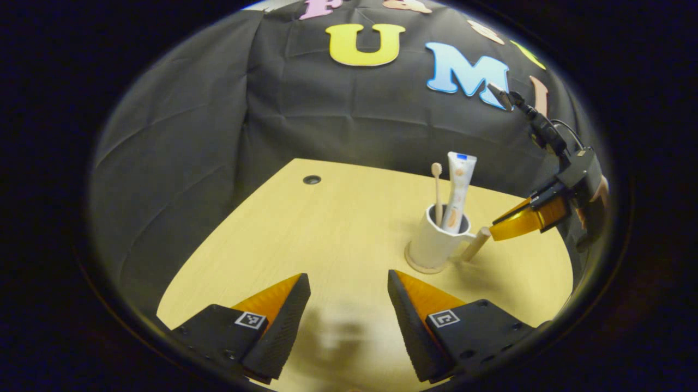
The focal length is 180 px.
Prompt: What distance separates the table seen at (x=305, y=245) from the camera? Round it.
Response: About 14 inches

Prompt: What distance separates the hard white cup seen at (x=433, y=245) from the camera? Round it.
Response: About 10 inches

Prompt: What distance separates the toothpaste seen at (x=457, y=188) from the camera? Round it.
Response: About 9 inches

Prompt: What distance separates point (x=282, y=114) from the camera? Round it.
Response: About 31 inches

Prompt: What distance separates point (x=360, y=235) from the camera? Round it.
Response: About 15 inches

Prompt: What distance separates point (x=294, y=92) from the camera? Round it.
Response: About 28 inches

